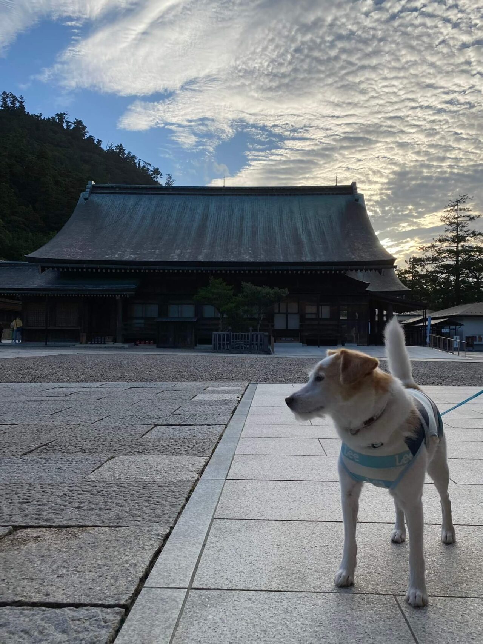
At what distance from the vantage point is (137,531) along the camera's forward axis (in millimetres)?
2709

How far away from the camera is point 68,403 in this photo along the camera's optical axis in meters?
7.70

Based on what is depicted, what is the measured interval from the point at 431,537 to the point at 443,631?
0.89 meters

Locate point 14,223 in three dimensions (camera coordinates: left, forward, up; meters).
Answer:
(20.97, 44.97, 9.12)

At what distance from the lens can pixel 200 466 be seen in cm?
407

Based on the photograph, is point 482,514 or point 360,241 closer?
point 482,514

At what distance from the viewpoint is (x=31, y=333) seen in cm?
2633

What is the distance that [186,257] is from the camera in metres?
26.8

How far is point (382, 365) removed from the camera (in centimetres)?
1488

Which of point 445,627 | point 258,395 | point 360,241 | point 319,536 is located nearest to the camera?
point 445,627

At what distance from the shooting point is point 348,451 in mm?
2203

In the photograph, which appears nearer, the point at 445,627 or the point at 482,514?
the point at 445,627

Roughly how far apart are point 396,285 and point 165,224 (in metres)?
14.8

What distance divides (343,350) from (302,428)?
12.2 ft

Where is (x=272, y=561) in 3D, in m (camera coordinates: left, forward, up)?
(-0.15, 2.35, -1.15)

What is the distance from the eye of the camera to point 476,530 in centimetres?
276

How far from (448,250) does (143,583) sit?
168ft

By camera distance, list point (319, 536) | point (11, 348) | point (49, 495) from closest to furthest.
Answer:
point (319, 536)
point (49, 495)
point (11, 348)

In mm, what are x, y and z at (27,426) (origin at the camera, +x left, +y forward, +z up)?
(2569, 5859, -1261)

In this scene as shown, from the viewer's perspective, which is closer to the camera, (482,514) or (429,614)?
(429,614)

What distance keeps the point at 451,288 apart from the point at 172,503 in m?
49.8

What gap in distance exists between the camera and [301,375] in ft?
38.3

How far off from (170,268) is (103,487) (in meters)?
22.8
